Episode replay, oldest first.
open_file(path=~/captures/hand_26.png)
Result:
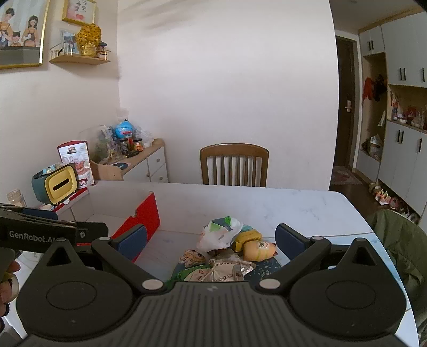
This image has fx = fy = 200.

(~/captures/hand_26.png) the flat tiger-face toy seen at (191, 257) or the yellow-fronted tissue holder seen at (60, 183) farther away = The yellow-fronted tissue holder
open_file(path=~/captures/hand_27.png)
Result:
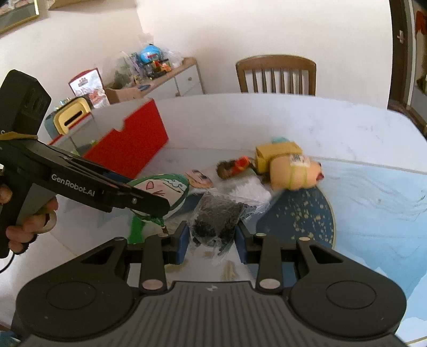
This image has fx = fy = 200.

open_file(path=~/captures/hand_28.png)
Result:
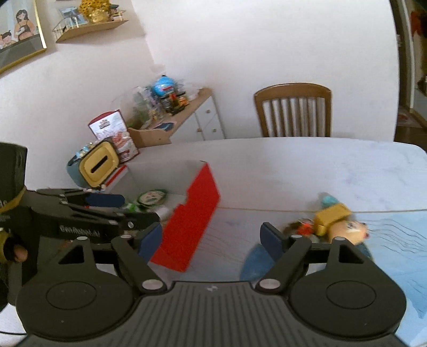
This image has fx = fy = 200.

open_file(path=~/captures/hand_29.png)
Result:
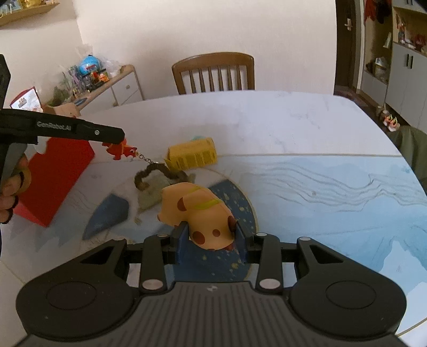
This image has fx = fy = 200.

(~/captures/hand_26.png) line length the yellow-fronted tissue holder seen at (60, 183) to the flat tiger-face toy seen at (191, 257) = 25.8 inches
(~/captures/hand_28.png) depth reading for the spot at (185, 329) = 1.5 inches
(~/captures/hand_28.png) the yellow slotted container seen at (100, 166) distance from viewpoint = 26.9 inches
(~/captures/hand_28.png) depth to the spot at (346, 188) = 14.7 inches
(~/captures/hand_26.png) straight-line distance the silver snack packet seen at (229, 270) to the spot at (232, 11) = 56.6 inches
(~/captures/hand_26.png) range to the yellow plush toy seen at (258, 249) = 15.7 inches
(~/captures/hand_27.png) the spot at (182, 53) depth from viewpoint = 44.3 inches
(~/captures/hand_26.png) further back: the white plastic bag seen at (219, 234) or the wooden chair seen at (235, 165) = The wooden chair
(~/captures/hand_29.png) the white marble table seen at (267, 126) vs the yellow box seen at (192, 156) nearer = The yellow box
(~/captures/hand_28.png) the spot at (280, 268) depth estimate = 2.5 inches
